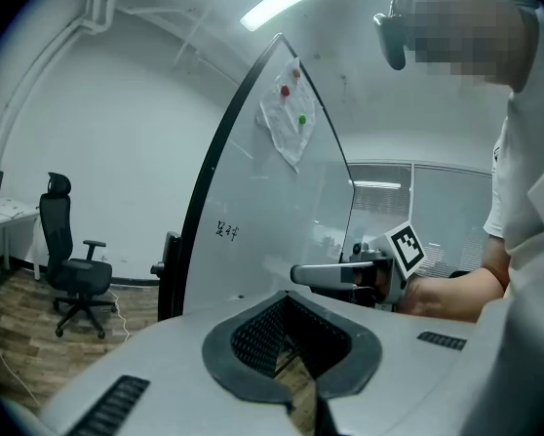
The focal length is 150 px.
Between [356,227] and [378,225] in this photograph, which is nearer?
[378,225]

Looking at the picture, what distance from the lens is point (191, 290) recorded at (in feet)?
0.75

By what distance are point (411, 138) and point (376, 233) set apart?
1.40 meters

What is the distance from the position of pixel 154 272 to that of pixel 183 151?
2.11m

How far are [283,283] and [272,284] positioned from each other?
62mm

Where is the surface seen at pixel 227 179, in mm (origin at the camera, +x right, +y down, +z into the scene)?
(-79, -68, 254)

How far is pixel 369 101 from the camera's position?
1774 mm

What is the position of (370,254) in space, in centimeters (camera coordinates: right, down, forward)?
(14.2, 5.2, 18.1)

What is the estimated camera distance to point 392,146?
4.924ft

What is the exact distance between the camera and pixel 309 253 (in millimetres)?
586

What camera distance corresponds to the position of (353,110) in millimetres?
1942

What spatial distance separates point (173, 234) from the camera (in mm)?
198

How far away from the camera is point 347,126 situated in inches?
78.06

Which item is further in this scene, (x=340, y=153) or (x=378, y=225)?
(x=378, y=225)

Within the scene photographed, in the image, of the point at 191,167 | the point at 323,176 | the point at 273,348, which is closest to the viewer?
the point at 273,348

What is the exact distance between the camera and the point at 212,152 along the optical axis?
0.22m

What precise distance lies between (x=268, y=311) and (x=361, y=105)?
3031mm

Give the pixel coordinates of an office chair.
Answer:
(74, 269)
